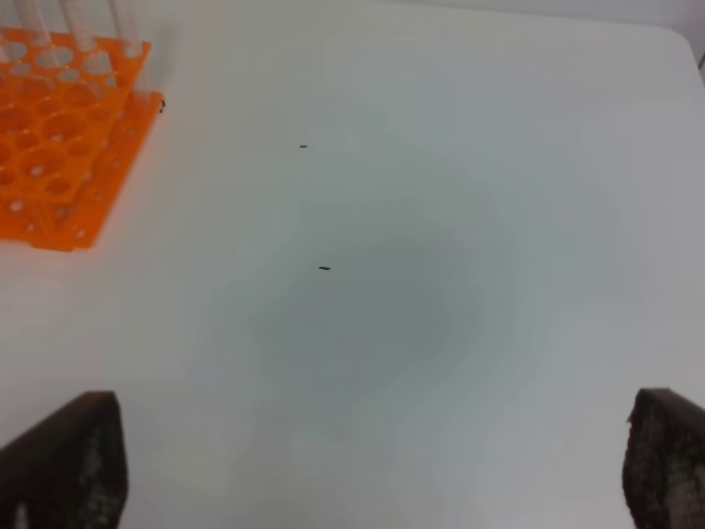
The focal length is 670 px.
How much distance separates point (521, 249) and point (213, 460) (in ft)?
0.819

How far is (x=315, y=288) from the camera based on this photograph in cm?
44.3

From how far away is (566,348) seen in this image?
16.50 inches

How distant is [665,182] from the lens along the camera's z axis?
522mm

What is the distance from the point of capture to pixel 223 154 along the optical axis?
20.68 inches

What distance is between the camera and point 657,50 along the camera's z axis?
642 mm

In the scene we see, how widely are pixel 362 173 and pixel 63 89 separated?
220 millimetres

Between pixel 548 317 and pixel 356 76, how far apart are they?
0.943 ft

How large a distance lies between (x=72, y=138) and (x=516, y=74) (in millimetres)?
379

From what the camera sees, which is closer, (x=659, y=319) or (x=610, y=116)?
(x=659, y=319)

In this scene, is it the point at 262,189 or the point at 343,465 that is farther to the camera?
the point at 262,189

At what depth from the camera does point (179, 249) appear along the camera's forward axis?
0.461 m

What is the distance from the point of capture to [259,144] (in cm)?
53.4

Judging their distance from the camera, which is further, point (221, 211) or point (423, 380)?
point (221, 211)

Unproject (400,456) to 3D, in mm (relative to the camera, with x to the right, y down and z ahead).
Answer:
(25, 105, 370)

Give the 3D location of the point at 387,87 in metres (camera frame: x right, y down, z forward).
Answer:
(0.028, -0.156, 0.589)

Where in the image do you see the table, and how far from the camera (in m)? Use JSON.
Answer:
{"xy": [442, 222], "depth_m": 0.486}

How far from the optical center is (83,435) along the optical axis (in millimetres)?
104
